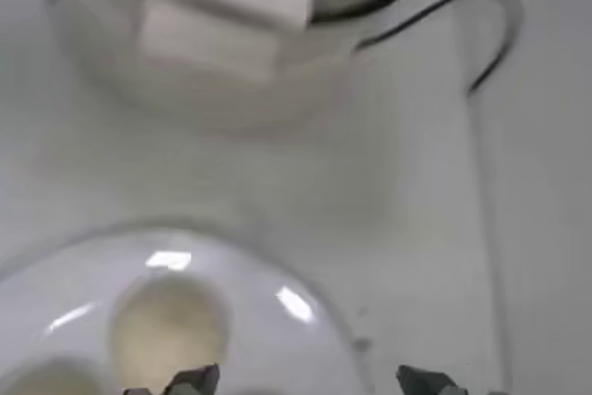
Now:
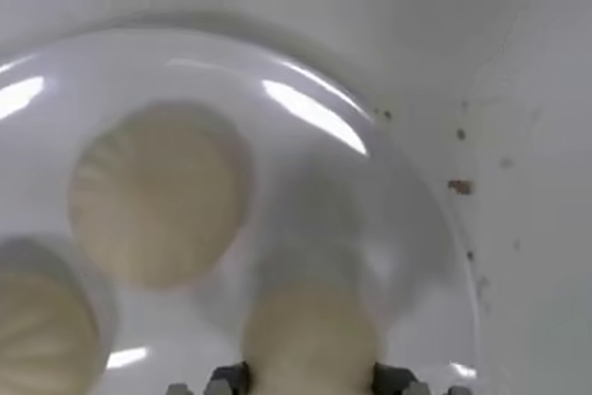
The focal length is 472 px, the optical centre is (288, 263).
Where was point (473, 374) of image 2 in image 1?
out of view
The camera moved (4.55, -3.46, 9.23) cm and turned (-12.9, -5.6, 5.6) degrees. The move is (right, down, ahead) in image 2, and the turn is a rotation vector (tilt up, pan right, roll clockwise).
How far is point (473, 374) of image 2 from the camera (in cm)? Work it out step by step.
Same point in image 1: out of view, so can't triangulate
Depth: about 27.9 cm
